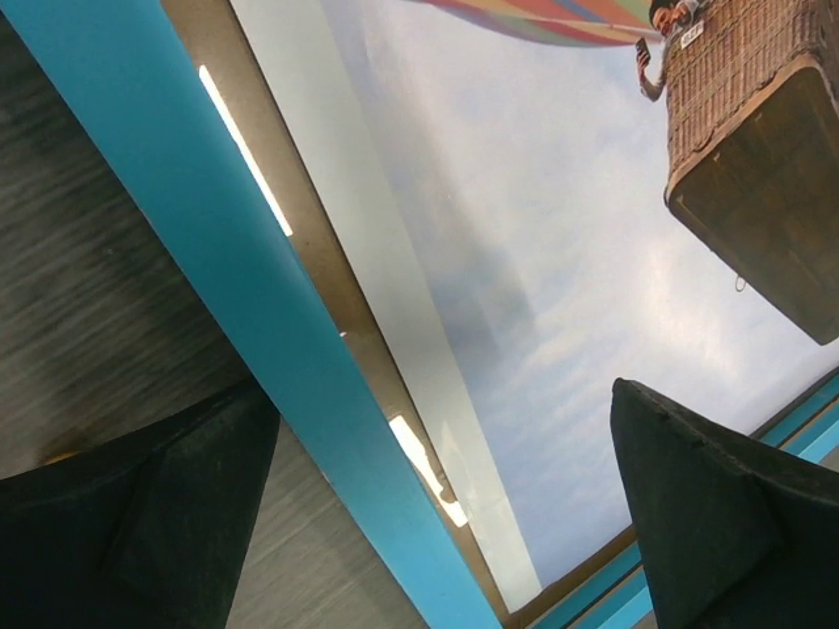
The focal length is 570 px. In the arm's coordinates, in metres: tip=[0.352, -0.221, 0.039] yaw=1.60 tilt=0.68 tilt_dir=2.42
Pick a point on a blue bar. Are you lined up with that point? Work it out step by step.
Blue bar: at (104, 45)
Spot straight below the gripper: (414, 359)
Offset right in the image ~ -0.062 m
Offset up in the image ~ 0.079 m
Image right, in the arm's axes = (cos(yaw), sin(yaw)) = (cos(1.60), sin(1.60)) = (-0.029, 1.000)
Image up, in the arm's axes = (-sin(yaw), cos(yaw)) = (-1.000, -0.029)
Move = offset right * image right + offset up * image up = -0.062 * (-0.029, 1.000) + 0.079 * (-1.000, -0.029) = (-0.077, -0.064) m
Target = tip + move = (0.352, -0.221) + (-0.077, -0.064) = (0.275, -0.285) m
Length of the move = sqrt((-0.077)**2 + (-0.064)**2) = 0.100 m
Lined up (within 0.02 m)? 0.100 >= 0.02, so no
